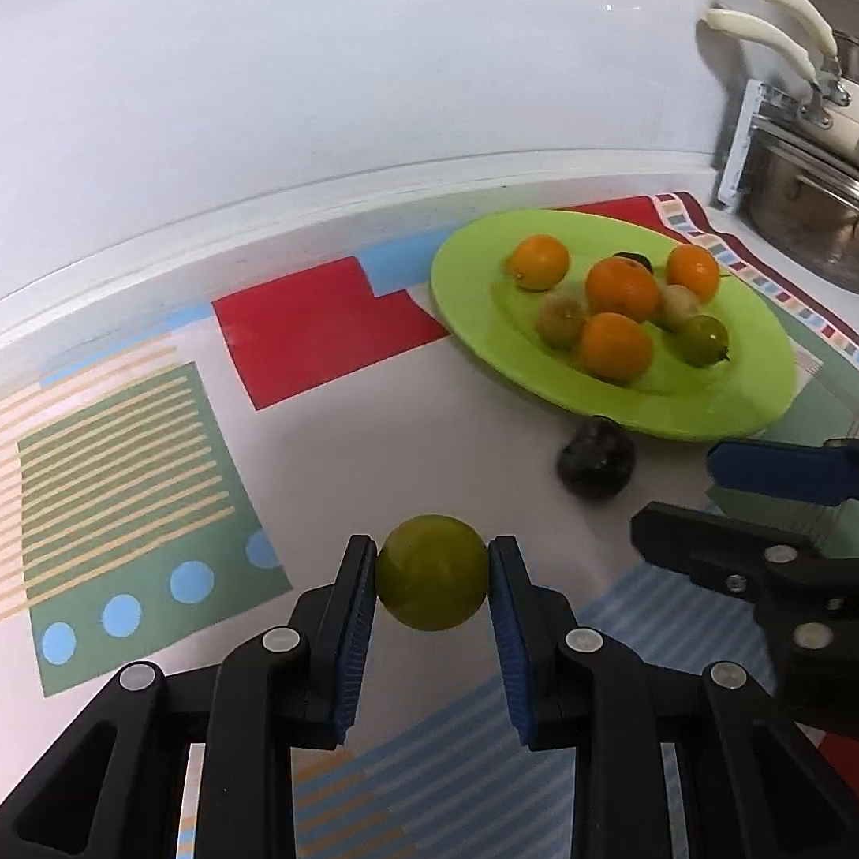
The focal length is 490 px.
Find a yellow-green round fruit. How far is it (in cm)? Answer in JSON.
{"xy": [431, 584], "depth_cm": 10.3}
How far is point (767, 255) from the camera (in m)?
0.369
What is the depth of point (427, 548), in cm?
10.6
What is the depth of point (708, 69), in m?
0.321
